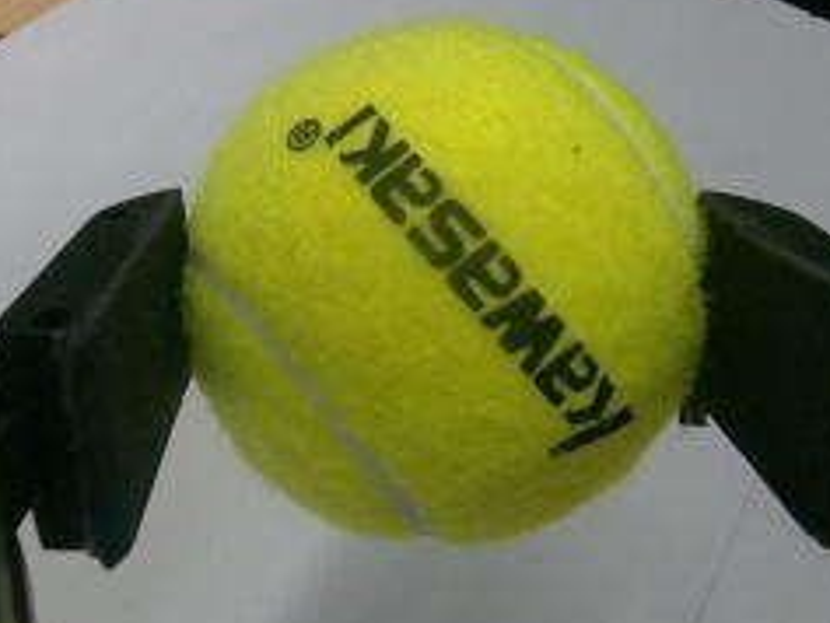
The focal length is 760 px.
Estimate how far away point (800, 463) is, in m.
0.087
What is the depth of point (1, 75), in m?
0.274
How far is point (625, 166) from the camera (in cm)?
9.2
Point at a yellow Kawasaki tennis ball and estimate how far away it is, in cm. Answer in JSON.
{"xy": [443, 299], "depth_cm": 8.9}
